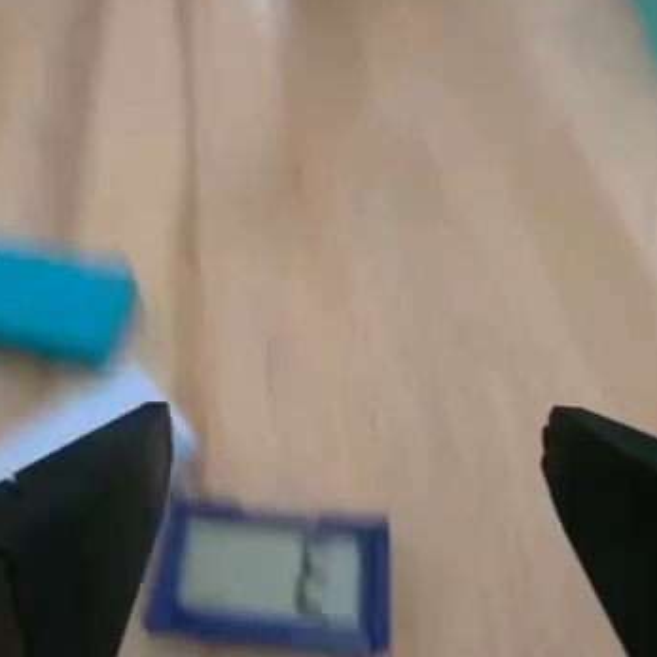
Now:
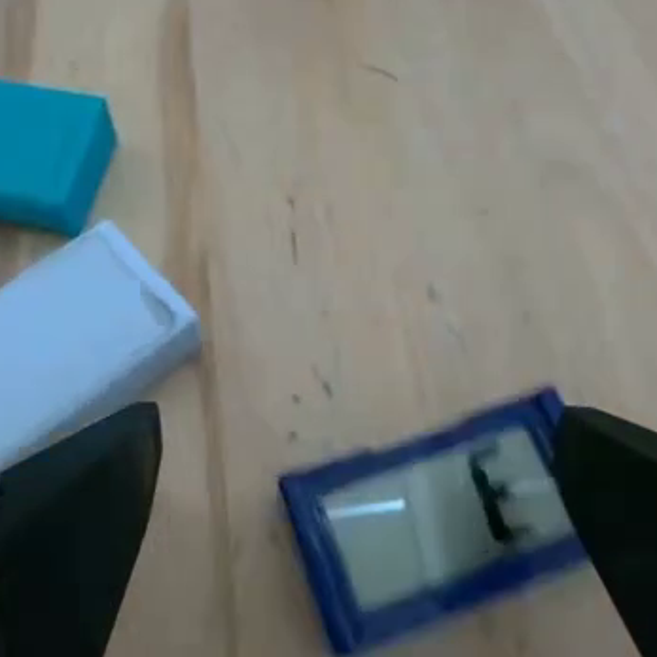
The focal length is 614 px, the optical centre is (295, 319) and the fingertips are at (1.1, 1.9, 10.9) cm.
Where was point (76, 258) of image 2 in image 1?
[109, 391]
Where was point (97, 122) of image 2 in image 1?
[128, 288]
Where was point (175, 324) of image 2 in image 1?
[178, 441]
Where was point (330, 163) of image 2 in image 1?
[298, 318]
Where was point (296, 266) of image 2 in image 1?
[270, 396]
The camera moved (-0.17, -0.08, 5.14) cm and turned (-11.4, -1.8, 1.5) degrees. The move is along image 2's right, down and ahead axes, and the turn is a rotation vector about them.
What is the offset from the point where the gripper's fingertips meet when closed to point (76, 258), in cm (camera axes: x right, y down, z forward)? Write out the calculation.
Same point in image 1: (109, 391)
Lens distortion: small
With the camera's turn undone = (109, 391) rotated by (11.4, 1.8, -1.5) degrees = (131, 273)
Parallax in x = 131 - 76 = 55 px
Pixels from centre = 131 - 295 = -164 px
Depth = (focal length × move right - pixels from centre × move ahead) / parallax = (614 × (-0.17) - (-164) × 5.14) / 55 = (-104.38 - (-842.96)) / 55 = 738.58 / 55 = 13.4 cm
Right of the camera = (x - centre x) × depth / focal length = (76 - 295) × 13.4 / 614 = -4.8 cm
Down from the camera = (y - centre y) × depth / focal length = (258 - 319) × 13.4 / 614 = -1.3 cm
Offset = (right, down, depth) - fingertips = (-4.8, -1.3, 13.4) - (1.1, 1.9, 10.9) = (-5.9, -3.2, 2.5) cm
Would closing now pinch that exact spot? no
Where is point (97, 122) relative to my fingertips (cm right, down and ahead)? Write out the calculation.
Same point in image 1: (128, 288)
Lens distortion: small
With the camera's turn undone = (128, 288) rotated by (11.4, 1.8, -1.5) degrees = (142, 168)
Parallax in y = 168 - 122 = 46 px
Pixels from centre = 168 - 319 = -151 px
Depth = (focal length × move down - pixels from centre × move ahead) / parallax = (614 × (-0.08) - (-151) × 5.14) / 46 = (-49.12 - (-776.14)) / 46 = 727.02 / 46 = 15.8 cm
Right of the camera = (x - centre x) × depth / focal length = (97 - 295) × 15.8 / 614 = -5.1 cm
Down from the camera = (y - centre y) × depth / focal length = (122 - 319) × 15.8 / 614 = -5.1 cm
Offset = (right, down, depth) - fingertips = (-5.1, -5.1, 15.8) - (1.1, 1.9, 10.9) = (-6.2, -7.0, 4.9) cm
Would closing now pinch that exact spot? no
